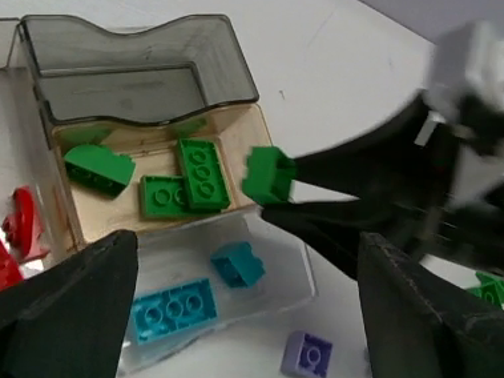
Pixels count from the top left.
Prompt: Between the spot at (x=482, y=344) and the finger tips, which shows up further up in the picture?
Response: The finger tips are further up in the picture.

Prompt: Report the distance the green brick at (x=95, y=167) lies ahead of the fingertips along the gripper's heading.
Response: About 15.7 centimetres.

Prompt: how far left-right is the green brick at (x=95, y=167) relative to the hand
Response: About 11.3 centimetres to the left.

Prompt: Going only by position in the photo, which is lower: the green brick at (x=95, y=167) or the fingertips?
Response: The fingertips are lower in the photo.

